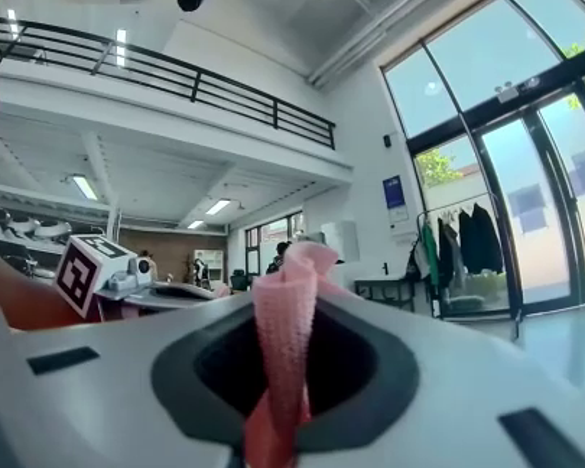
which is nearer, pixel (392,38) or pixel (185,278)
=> pixel (392,38)
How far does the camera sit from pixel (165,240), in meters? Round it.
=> about 6.0 m
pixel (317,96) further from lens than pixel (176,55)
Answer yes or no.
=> yes
